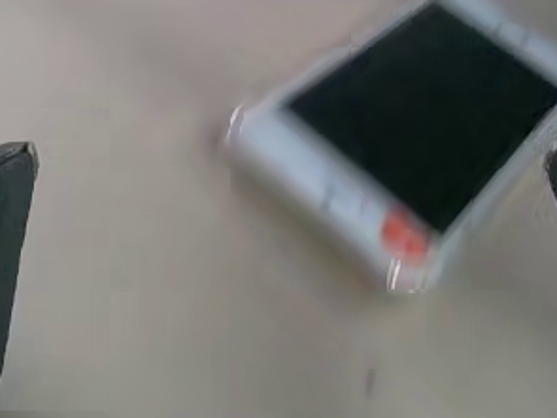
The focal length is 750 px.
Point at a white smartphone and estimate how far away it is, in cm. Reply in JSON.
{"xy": [401, 139], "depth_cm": 18.9}
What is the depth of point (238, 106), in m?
0.188
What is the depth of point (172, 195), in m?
0.164
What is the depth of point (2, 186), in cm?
8.8
